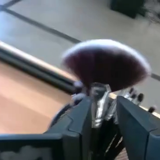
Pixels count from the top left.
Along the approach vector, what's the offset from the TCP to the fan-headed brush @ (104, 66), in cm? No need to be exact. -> 3 centimetres
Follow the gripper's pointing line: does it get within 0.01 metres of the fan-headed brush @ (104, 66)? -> No
